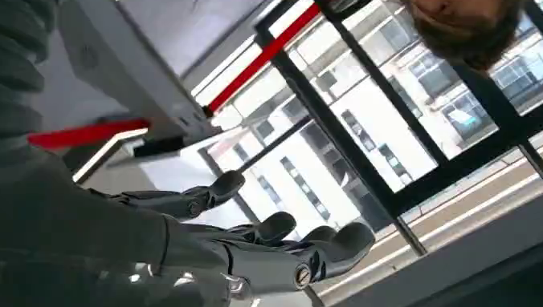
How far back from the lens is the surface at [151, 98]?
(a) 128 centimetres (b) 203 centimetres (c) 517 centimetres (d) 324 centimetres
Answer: (a) 128 centimetres
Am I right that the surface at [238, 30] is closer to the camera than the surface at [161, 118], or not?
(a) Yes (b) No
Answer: (b) No
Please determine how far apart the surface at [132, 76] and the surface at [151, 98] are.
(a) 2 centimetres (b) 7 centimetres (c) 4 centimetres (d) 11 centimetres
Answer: (d) 11 centimetres
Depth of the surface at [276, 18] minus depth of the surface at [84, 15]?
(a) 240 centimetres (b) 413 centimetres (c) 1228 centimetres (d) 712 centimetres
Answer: (a) 240 centimetres
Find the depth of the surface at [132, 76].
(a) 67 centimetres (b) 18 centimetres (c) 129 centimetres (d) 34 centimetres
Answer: (c) 129 centimetres
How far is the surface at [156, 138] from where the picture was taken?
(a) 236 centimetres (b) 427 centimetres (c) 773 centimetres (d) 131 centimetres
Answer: (d) 131 centimetres
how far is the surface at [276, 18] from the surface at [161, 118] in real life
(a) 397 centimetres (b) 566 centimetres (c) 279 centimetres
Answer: (c) 279 centimetres
